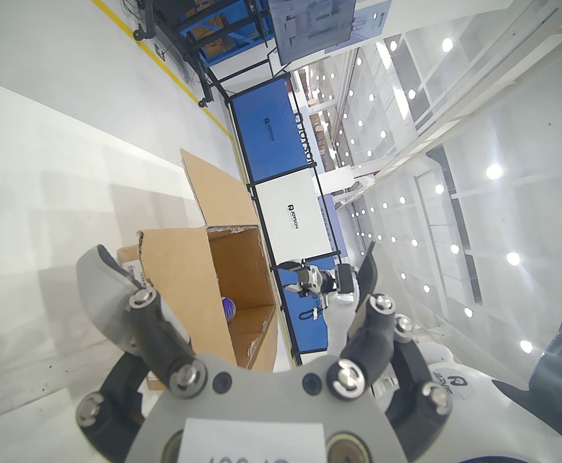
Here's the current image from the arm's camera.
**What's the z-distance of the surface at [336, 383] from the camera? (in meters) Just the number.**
0.06

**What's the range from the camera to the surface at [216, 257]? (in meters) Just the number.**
0.61

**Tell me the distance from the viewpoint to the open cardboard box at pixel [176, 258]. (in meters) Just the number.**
0.22

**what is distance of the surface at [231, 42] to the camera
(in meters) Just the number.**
2.45

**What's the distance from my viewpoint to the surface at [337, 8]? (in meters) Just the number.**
1.79

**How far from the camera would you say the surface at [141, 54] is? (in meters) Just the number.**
1.53

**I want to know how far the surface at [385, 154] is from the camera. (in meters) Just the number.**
5.61

